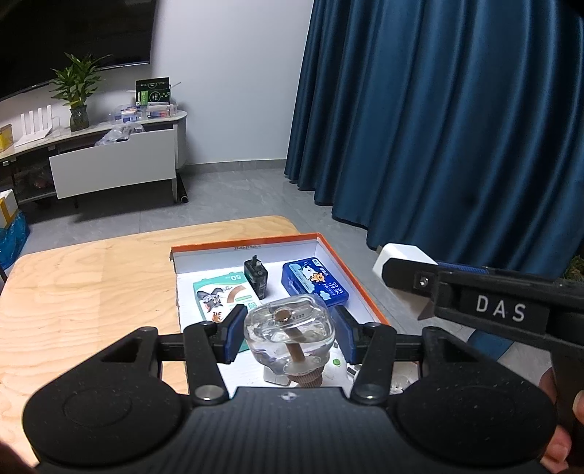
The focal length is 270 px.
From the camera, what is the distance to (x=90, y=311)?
278 mm

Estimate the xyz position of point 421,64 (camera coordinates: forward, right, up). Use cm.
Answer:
(76.3, 49.6, 70.2)

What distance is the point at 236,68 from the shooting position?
1295 millimetres

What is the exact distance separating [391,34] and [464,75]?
1.318 ft

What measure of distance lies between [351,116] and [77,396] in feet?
4.57

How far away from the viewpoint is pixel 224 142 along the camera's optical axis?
5.174 ft

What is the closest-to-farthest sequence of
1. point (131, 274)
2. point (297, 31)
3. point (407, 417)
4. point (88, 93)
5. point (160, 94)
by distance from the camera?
point (407, 417)
point (131, 274)
point (88, 93)
point (160, 94)
point (297, 31)

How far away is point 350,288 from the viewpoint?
345 millimetres

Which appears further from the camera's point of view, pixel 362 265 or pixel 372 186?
pixel 372 186

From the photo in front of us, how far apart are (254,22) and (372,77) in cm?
81.6

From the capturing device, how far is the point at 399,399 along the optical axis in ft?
0.18

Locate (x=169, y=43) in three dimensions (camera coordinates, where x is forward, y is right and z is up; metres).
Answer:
(1.049, -0.656, 1.119)

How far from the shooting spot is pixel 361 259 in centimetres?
111.8

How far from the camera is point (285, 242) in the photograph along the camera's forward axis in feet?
1.32

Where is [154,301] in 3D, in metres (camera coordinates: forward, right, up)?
(0.317, -0.175, -0.066)

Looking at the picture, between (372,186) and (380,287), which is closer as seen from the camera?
(380,287)

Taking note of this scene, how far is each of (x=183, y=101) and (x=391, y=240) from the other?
1.33m

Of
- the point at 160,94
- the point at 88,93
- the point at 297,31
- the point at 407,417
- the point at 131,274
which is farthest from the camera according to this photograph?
the point at 297,31

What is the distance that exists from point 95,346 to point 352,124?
4.187 ft

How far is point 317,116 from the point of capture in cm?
134.2

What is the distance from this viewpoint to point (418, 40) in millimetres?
751

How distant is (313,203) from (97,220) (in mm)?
1150

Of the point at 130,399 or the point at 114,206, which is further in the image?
the point at 114,206
